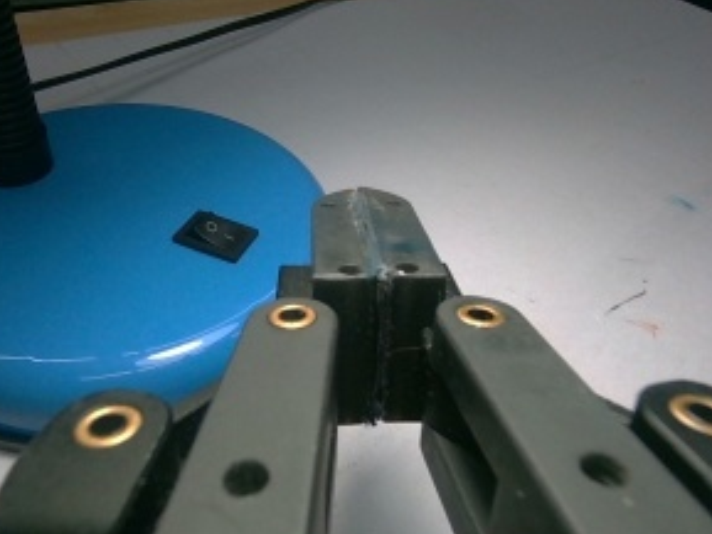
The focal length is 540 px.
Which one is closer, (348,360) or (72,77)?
(348,360)

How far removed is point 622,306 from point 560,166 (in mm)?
92

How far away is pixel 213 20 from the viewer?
1.110ft

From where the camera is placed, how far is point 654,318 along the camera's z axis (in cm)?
20.1

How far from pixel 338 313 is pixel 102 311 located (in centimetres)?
8.1

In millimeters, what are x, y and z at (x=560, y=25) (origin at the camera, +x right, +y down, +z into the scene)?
(157, -186, 421)

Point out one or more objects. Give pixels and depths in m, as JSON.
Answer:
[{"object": "black switch", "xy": [213, 237], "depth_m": 0.159}]

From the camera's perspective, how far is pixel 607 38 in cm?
41.5

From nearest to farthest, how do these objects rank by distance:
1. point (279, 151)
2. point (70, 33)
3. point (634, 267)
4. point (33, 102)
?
point (33, 102), point (279, 151), point (634, 267), point (70, 33)

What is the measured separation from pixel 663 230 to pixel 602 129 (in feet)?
0.28

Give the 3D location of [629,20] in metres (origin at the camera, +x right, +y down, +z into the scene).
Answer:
(0.226, -0.204, 0.454)

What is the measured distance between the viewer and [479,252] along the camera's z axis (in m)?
0.21

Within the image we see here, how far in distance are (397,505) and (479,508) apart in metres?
0.07

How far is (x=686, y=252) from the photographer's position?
0.23 meters

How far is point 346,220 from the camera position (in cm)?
10.2

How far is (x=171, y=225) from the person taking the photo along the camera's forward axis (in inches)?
6.33

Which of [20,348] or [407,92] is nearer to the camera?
[20,348]

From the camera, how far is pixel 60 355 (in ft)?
0.41
